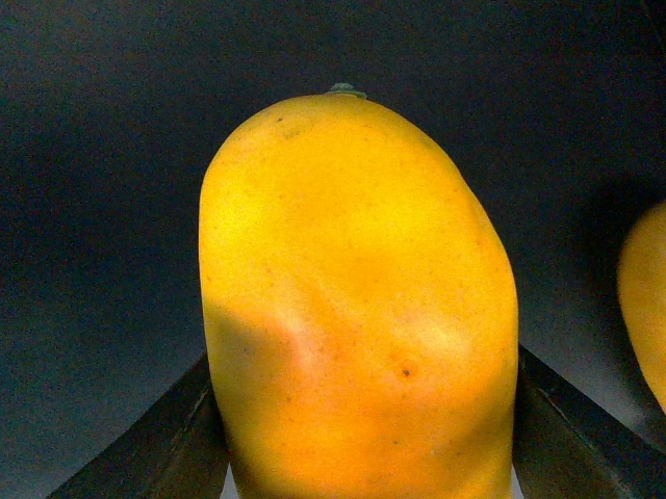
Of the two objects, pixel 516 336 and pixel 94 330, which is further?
pixel 94 330

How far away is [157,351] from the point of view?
22.9cm

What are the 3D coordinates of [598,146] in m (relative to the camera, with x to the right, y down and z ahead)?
(0.151, -0.062, 0.234)

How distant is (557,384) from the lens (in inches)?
3.10

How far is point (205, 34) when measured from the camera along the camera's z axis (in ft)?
0.882

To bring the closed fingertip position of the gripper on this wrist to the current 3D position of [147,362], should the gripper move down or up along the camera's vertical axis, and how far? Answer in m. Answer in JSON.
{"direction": "down", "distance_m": 0.037}

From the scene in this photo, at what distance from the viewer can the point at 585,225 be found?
0.740ft

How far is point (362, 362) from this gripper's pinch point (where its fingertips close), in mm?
36

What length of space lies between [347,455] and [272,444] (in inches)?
0.51

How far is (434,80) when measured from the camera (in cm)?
25.3

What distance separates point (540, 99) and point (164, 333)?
25.7cm

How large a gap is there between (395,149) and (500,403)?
4.9cm

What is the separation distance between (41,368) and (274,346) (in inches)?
9.20

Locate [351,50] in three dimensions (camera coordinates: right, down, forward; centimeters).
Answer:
(1.1, -12.9, 26.0)

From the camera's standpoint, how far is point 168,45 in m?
0.270

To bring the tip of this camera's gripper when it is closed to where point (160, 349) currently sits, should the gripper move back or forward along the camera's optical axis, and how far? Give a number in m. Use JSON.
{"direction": "forward", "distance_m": 0.128}

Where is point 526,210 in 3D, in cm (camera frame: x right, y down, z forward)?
(10.8, -2.5, 23.2)

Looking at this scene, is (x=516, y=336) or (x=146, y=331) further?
(x=146, y=331)

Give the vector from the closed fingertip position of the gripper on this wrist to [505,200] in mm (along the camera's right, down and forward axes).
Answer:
(90, -54, 134)

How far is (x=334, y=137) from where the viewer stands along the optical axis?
72 millimetres

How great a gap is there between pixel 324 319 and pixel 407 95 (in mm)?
221

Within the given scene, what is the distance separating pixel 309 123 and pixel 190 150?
20.1 cm

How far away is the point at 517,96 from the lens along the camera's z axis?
0.807ft

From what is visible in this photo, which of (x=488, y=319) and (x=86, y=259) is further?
(x=86, y=259)

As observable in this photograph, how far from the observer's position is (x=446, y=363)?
67 mm
